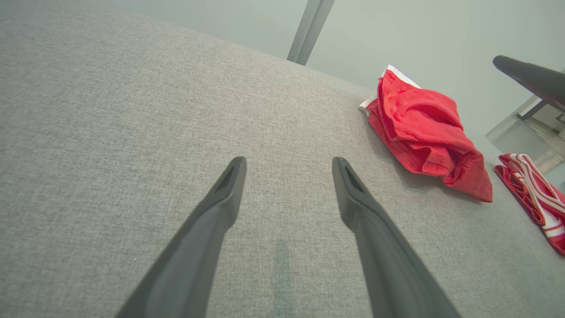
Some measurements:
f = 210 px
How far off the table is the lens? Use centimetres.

14.5 cm

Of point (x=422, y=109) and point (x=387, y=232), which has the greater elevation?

point (x=387, y=232)

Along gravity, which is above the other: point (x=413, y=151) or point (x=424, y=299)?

point (x=424, y=299)

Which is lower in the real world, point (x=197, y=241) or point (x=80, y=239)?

point (x=80, y=239)

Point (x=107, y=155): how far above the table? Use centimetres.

0.0 cm

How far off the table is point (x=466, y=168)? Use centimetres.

3.5 cm

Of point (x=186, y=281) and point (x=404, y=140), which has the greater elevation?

point (x=186, y=281)

